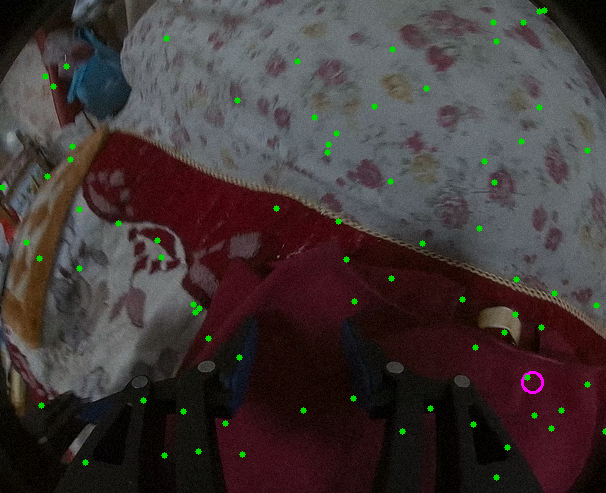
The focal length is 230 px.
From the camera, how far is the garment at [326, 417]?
0.095 meters
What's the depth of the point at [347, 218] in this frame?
0.218 meters
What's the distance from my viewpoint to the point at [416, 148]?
0.143 meters
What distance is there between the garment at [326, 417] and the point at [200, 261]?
0.162 meters
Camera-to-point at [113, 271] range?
0.237 meters
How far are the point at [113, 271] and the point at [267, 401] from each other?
0.273 meters
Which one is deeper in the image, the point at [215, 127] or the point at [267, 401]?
the point at [215, 127]
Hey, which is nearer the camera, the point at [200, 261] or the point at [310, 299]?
the point at [310, 299]
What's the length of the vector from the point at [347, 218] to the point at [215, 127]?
0.189 meters
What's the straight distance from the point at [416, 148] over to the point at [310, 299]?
0.133 meters
